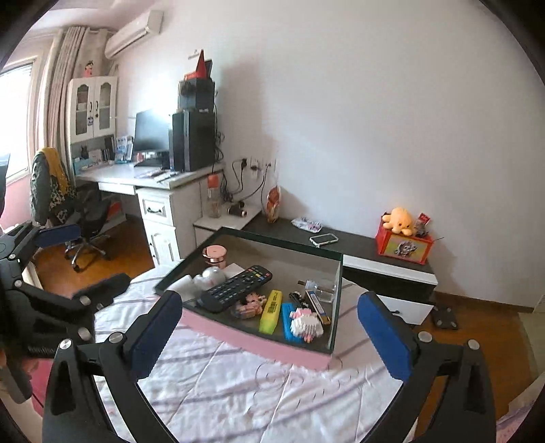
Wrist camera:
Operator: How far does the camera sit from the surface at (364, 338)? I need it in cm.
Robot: around 28.4 centimeters
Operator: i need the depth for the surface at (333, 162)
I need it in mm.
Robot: around 1146 millimeters
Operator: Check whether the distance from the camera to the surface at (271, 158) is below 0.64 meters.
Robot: no
